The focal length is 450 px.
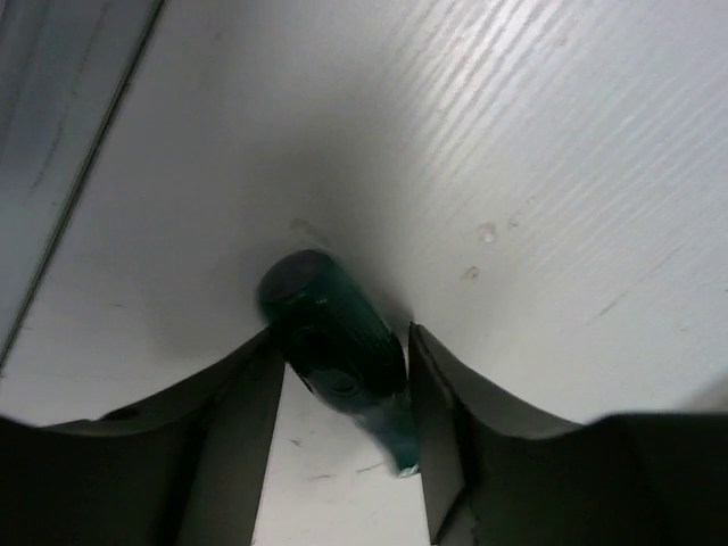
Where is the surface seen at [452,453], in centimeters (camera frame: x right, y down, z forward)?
(1.5, 2.9, 7.5)

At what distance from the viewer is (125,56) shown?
100 mm

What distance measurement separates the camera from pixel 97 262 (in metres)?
0.130

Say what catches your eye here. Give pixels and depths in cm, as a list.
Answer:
- dark green screwdriver handle [332,330]: 12.2 cm

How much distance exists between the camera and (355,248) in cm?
13.2

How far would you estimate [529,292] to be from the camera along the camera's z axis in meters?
0.144

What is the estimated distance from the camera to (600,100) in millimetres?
112

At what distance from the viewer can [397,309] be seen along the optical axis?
0.145 m

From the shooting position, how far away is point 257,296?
0.136 metres

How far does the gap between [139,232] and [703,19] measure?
0.497ft

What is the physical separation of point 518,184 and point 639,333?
7.9 centimetres

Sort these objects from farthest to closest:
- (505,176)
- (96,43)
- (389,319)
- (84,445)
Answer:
(389,319), (505,176), (96,43), (84,445)

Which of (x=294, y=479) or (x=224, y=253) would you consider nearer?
(x=224, y=253)

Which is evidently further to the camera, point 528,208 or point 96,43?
point 528,208

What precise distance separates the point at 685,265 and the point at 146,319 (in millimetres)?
174

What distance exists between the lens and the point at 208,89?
0.346 ft

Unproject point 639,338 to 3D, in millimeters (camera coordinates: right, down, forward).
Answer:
(98, 21, 158)
